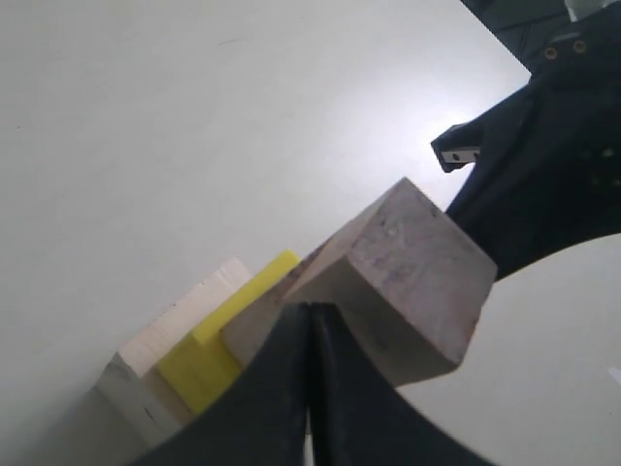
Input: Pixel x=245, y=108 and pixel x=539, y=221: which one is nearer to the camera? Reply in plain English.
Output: It's pixel x=539, y=221.
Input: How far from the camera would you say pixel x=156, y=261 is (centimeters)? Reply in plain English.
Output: Estimated at 33.4cm.
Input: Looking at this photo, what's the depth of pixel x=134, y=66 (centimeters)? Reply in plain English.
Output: The depth is 40.6cm.
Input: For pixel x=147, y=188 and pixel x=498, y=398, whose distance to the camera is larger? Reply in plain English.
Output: That's pixel x=498, y=398.
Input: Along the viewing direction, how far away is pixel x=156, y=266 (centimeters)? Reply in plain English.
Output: Estimated at 33.2cm.
